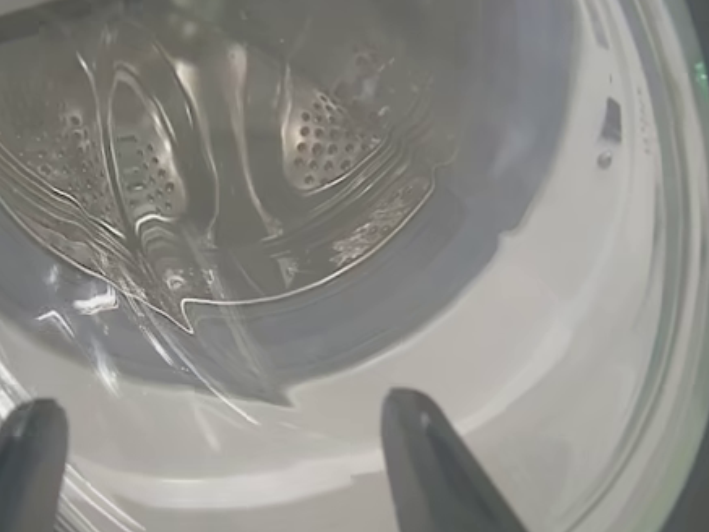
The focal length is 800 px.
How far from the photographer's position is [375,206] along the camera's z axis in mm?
436

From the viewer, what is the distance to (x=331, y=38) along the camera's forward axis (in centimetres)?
39.7

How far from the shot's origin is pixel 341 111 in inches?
16.35

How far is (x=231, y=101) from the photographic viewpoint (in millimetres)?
404

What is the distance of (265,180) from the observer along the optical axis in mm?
423
